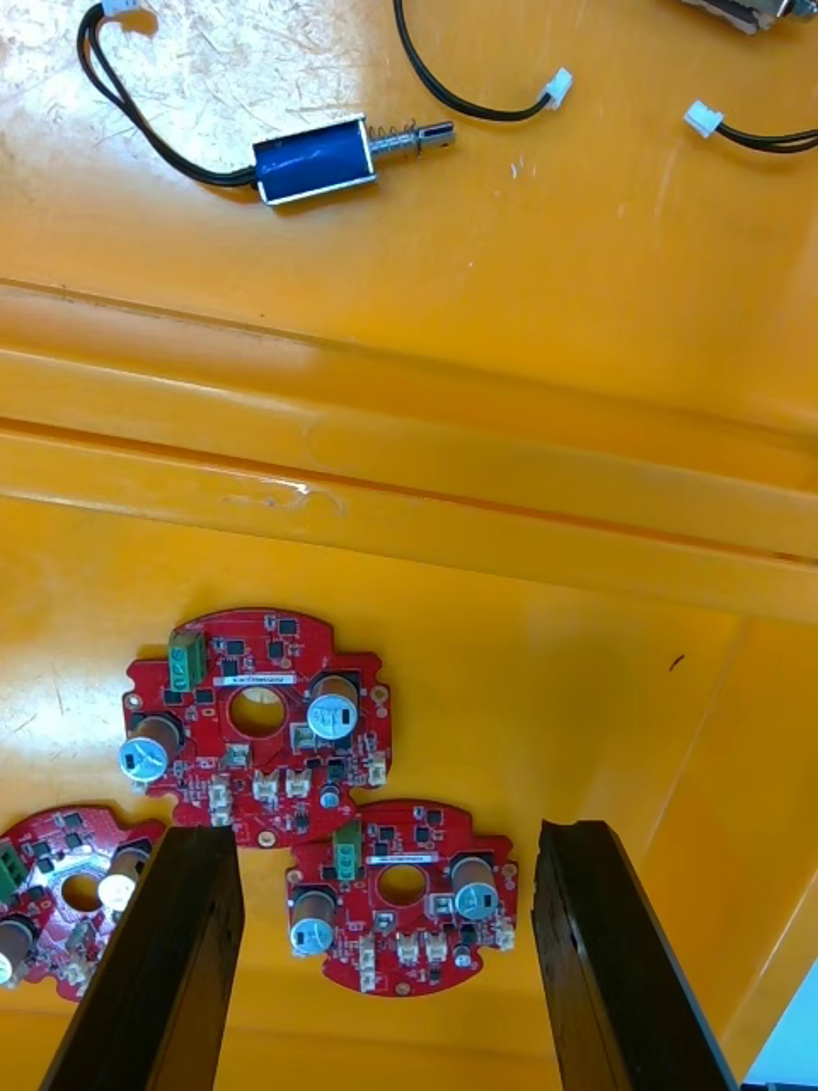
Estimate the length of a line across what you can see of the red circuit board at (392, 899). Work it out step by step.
Actual size ≈ 9.0 cm
Endpoints: (288, 899), (517, 899)
Apparent size = 517 - 288 = 229 px
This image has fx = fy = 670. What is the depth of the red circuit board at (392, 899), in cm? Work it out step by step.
Distance from the camera = focal length · actual size / apparent size = 670 · 9.0 / 229 = 26.3 cm
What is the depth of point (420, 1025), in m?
0.301
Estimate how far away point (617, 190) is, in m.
0.182
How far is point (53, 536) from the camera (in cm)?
21.4
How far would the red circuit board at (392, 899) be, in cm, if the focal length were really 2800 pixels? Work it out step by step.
Distance from the camera = focal length · actual size / apparent size = 2800 · 9.0 / 229 = 110.0 cm
